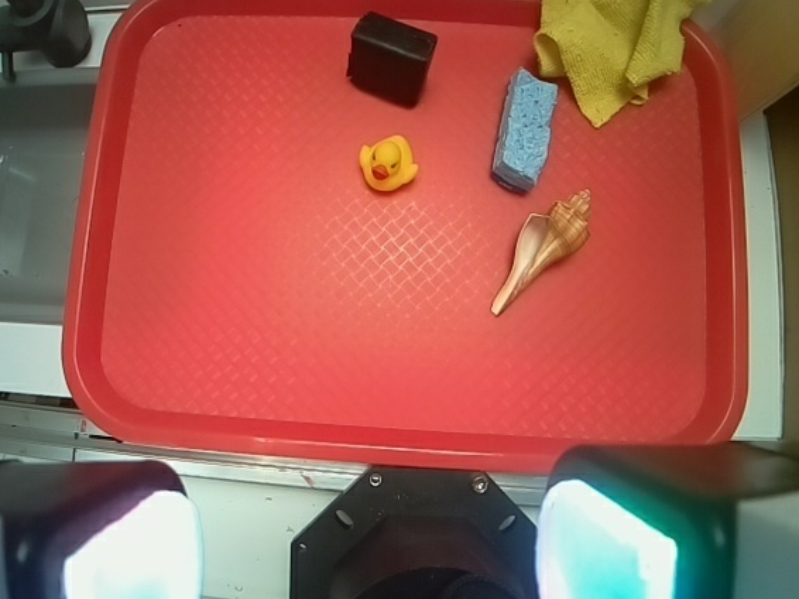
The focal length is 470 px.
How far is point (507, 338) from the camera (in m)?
0.280
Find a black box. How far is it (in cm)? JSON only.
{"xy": [391, 60], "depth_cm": 26.4}
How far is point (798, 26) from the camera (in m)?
0.210
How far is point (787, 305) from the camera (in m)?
0.273
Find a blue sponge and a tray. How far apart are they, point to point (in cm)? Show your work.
Blue sponge: at (524, 127), depth ≈ 27.3 cm
Tray: at (280, 301), depth ≈ 29.1 cm
Gap in the image plane ≈ 18.0 cm
Depth gap = 29.1 − 27.3 = 1.8 cm
Straight-line distance = √(gap in the image plane² + depth gap²) = √(18.0² + 1.8²) = 18.1 cm
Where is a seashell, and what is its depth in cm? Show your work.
Location: (548, 247)
Opposite edges: (520, 228), (551, 265)
Size in pixels = √((551 − 520)² + (265 − 228)²) = 48 px
Actual size ≈ 2.8 cm
Depth = focal length × actual size / size in pixels = 470 × 2.8 / 48 = 27.4 cm
